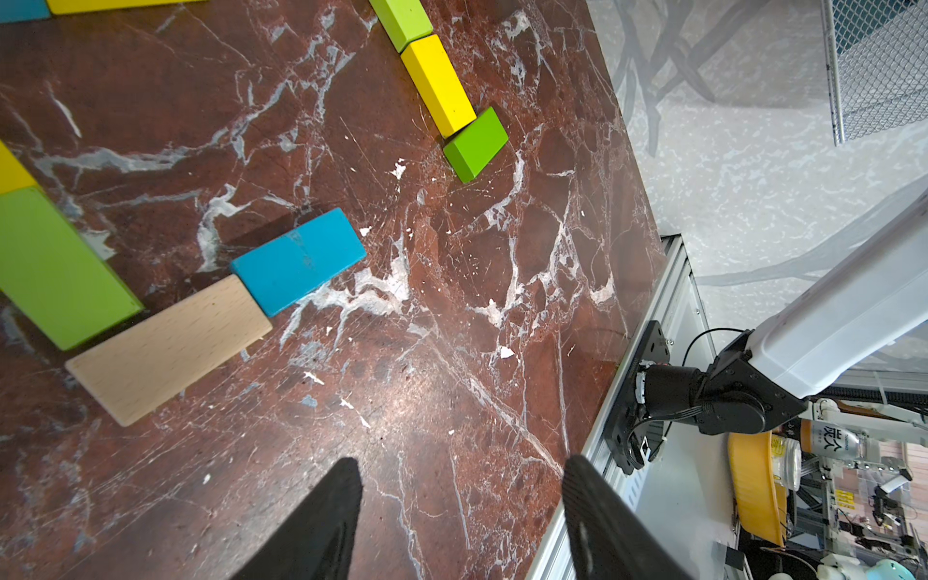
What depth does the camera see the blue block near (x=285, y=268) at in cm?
16.1
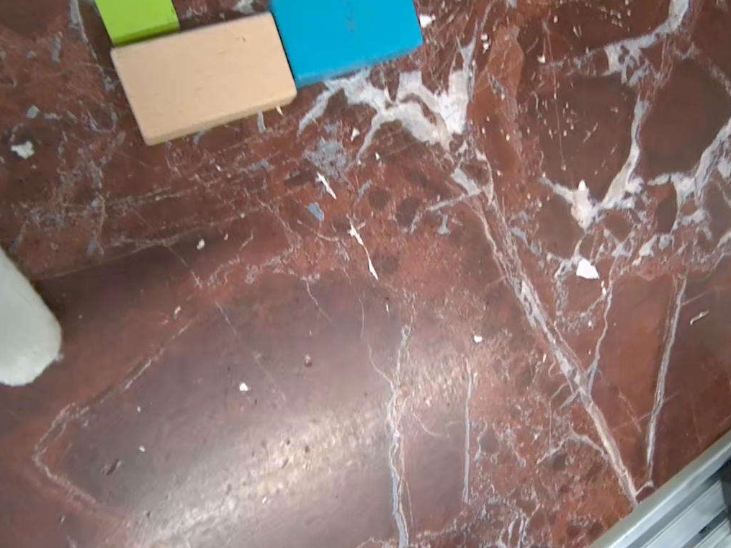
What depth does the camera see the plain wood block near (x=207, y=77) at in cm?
17.7
